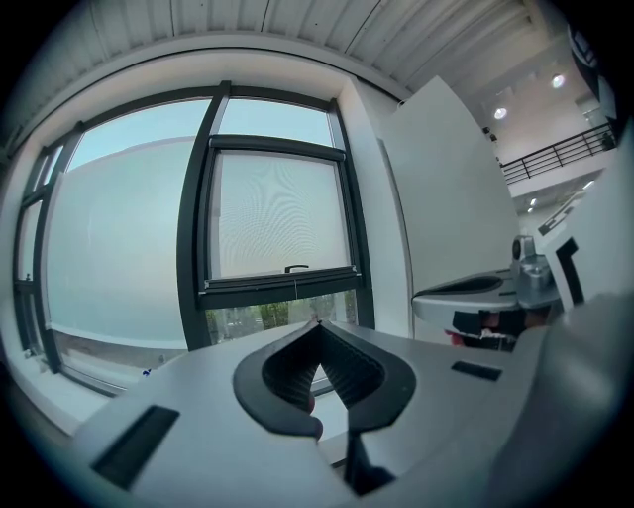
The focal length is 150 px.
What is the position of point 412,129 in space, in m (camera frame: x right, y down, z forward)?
(0.417, -0.541, 0.483)

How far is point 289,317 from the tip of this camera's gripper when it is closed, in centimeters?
75.4

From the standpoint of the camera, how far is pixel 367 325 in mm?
821

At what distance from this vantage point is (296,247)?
825 mm

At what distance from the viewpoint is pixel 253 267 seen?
28.45 inches

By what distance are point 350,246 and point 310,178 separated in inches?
20.16

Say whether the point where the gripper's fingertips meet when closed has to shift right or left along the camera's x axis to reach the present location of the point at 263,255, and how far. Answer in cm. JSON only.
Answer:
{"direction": "left", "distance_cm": 29.3}

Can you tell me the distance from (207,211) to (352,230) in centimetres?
78.9

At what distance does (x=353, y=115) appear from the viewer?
842 millimetres

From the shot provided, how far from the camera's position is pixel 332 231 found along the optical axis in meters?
0.927

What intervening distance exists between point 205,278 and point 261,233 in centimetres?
34.9

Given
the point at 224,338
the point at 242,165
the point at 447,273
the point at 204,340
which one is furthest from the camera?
the point at 242,165

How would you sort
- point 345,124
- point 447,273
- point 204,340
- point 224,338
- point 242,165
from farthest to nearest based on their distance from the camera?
point 345,124, point 242,165, point 224,338, point 204,340, point 447,273

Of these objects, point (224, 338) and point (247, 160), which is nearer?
point (224, 338)

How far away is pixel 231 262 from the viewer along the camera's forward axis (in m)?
0.685

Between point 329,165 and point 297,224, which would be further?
point 329,165

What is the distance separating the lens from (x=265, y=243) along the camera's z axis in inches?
30.03

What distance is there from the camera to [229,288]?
23.92 inches

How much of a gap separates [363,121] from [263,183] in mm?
751

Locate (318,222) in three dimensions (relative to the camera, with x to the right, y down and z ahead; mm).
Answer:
(3, -178, 897)

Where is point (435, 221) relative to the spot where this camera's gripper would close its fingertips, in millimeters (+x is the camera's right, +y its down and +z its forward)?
(433, -167, 363)

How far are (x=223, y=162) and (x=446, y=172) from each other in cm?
108.6

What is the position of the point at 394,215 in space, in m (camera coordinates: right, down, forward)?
(0.364, -0.171, 0.653)

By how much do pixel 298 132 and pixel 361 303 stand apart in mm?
1266

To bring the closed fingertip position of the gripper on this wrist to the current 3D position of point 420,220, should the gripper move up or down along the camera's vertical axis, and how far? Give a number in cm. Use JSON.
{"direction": "up", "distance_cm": 18.1}

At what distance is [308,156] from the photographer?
854 mm
